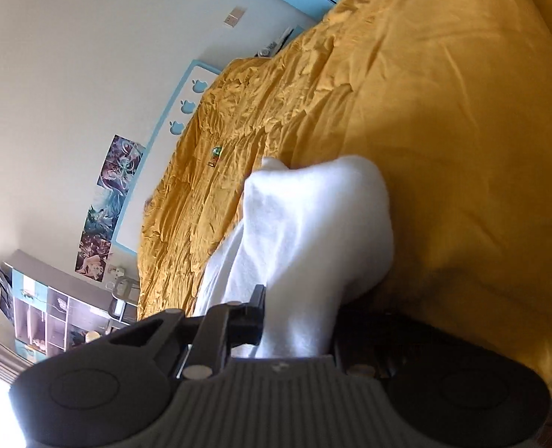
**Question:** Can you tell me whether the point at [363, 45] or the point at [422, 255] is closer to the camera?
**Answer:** The point at [422, 255], it seems.

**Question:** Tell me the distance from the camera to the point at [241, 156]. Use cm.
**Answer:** About 61.4 cm.

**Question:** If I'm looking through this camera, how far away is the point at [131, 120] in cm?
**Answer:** The point at [131, 120] sits about 177.5 cm away.

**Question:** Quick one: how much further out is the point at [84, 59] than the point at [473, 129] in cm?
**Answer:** About 139.5 cm further away.

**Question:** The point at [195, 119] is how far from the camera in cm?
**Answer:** The point at [195, 119] sits about 164.3 cm away.

